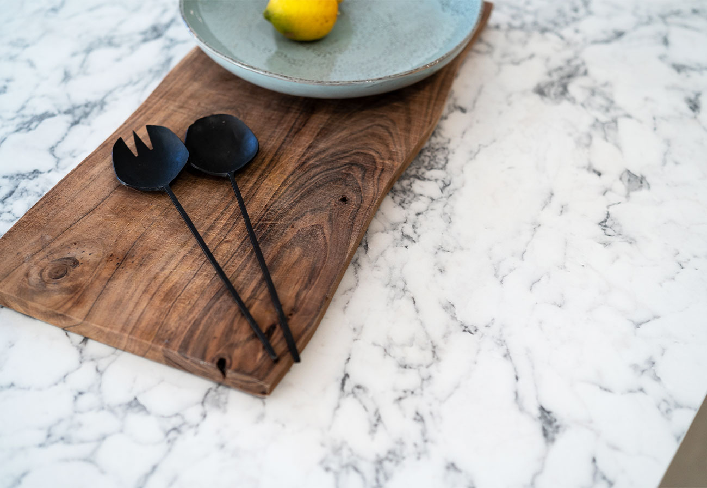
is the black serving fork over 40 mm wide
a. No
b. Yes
b
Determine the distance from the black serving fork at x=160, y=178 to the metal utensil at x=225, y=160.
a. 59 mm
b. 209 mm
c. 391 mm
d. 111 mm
a
